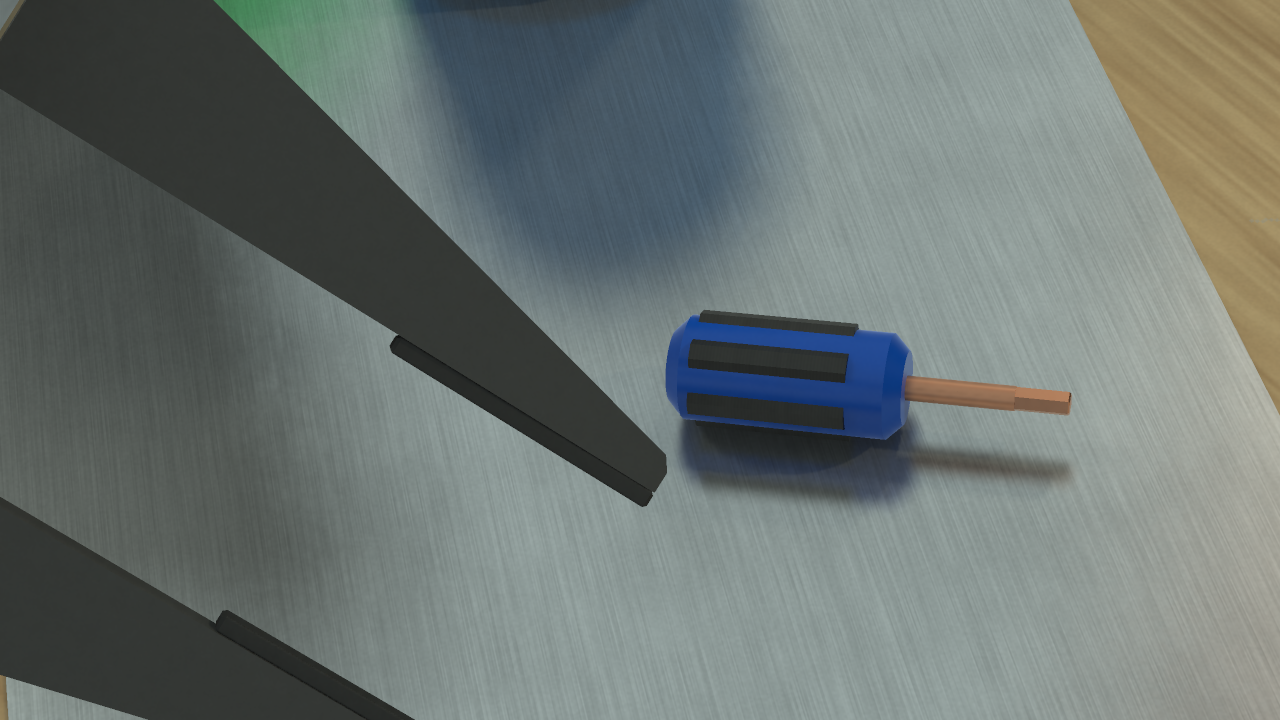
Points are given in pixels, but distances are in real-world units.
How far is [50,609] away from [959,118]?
0.259 m

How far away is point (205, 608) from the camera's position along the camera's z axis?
0.460m

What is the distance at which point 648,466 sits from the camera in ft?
1.059

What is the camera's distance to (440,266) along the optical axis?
316 mm

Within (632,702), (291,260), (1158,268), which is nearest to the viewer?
(291,260)

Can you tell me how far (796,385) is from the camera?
45.2 centimetres

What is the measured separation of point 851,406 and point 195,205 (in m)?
0.172

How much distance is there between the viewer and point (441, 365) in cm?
31.7

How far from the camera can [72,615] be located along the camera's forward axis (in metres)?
0.312

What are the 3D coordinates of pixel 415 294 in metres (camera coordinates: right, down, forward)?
(-0.029, -0.008, 0.315)

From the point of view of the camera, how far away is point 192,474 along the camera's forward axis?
48.0 cm

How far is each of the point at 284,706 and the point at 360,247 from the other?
0.198 feet

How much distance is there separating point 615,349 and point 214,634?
7.15 inches

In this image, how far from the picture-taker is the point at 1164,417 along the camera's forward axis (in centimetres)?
45.8

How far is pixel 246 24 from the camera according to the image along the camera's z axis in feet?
1.842

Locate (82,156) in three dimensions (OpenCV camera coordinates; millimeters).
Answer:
(-123, -45, 541)

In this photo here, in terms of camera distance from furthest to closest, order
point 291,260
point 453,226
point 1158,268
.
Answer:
1. point 453,226
2. point 1158,268
3. point 291,260

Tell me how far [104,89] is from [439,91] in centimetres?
23.5

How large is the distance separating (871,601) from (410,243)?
0.156 metres

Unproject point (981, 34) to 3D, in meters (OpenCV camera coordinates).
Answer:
(0.073, -0.070, 0.528)

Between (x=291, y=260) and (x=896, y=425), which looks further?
(x=896, y=425)
